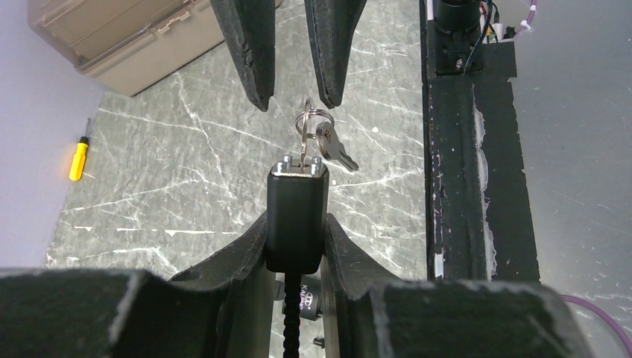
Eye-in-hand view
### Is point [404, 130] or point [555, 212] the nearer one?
point [555, 212]

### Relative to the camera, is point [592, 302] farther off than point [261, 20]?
Yes

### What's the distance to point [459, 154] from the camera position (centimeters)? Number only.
45.7

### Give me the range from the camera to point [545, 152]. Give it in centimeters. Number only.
42.3

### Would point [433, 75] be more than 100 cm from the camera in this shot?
No

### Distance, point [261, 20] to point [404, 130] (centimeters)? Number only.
41.5

